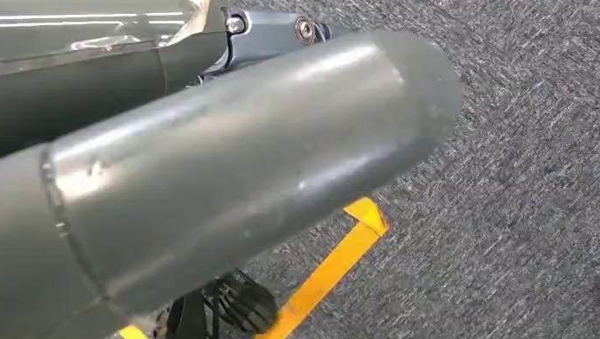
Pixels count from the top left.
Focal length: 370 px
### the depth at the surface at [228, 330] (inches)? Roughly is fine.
27 inches

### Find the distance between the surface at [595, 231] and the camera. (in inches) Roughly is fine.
23 inches

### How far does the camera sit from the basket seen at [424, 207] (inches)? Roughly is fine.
can't see any basket

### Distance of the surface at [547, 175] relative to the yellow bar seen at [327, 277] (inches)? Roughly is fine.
16 inches

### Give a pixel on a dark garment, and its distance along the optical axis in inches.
not found

